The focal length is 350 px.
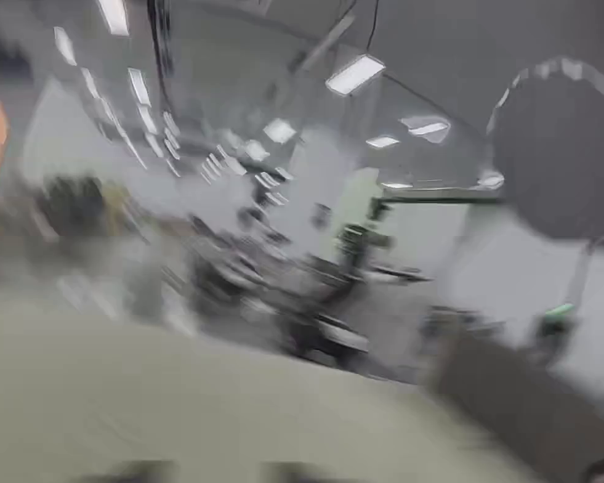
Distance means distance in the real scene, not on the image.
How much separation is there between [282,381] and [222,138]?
8.24 meters

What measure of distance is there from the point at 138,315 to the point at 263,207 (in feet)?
7.82

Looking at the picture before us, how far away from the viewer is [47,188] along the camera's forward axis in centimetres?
570.9

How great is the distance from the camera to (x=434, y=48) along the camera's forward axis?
575.5 centimetres

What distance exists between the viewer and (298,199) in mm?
6754

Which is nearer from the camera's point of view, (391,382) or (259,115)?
(391,382)

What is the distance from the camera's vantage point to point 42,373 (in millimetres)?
527

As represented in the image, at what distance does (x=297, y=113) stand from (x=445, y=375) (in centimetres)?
778.5

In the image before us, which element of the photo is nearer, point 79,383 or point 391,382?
point 79,383

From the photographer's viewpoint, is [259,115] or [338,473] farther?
[259,115]

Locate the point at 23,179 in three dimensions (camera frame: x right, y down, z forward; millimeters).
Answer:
(-5406, -1564, 5471)

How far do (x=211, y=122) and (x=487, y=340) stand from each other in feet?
27.31

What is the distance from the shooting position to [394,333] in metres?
3.48

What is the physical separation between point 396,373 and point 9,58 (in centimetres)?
773.9

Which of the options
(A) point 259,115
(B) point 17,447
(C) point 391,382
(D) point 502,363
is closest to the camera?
(B) point 17,447

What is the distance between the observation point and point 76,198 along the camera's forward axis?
6087 millimetres

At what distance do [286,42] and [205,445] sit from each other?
24.874 ft

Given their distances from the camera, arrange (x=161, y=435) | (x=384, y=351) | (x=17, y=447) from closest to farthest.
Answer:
(x=17, y=447) < (x=161, y=435) < (x=384, y=351)

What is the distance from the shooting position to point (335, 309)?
3.05 metres

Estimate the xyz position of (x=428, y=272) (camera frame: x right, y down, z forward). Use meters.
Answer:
(1.236, 0.257, 3.320)

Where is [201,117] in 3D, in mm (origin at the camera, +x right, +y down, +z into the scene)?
(-2337, -3148, 8220)

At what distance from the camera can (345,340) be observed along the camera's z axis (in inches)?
114.45

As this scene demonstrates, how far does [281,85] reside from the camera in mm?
7949
